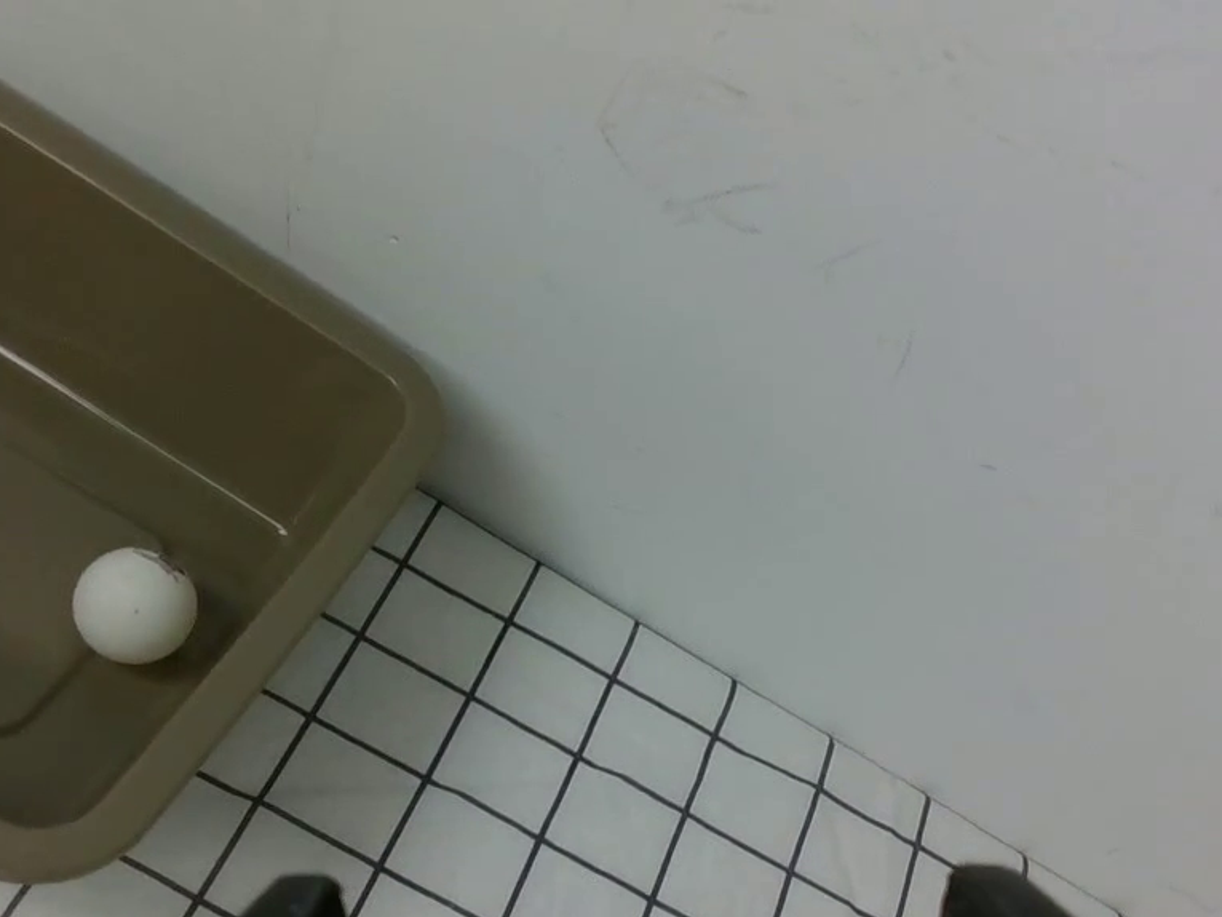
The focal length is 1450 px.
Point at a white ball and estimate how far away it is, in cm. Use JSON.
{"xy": [131, 596], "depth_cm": 48.3}
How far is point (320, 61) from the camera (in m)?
0.469
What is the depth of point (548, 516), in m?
0.579
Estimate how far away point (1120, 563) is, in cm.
48.2
